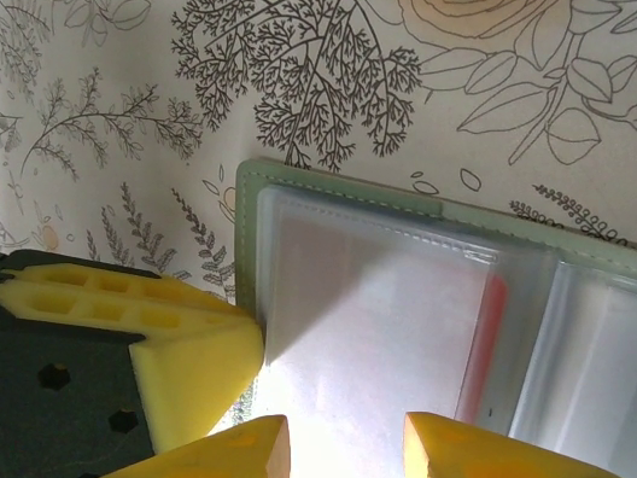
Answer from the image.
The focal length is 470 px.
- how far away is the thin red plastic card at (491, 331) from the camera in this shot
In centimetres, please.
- Roughly 8.8 cm from the viewpoint.
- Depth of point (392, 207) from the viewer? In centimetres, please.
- Roughly 10.8 cm.
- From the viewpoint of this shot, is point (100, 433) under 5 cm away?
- no
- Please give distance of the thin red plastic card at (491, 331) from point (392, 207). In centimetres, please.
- Roughly 3.6 cm.
